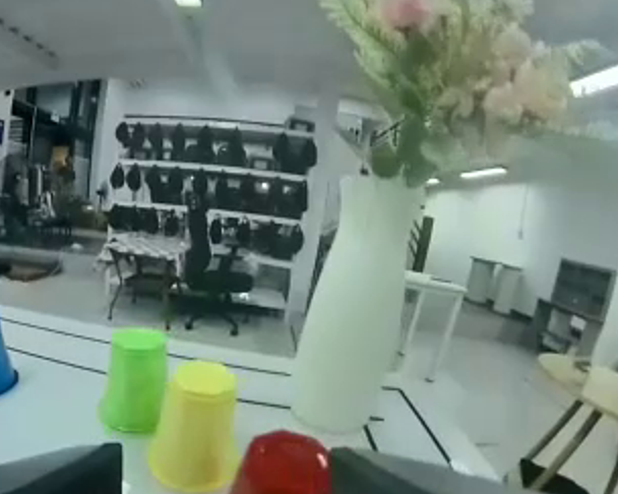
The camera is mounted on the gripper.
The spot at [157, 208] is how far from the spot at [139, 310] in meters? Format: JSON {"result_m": 1.04}
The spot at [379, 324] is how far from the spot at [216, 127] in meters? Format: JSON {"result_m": 2.99}
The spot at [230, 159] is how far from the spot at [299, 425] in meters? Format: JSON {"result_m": 2.98}
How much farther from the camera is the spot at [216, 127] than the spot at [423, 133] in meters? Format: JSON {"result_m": 2.61}
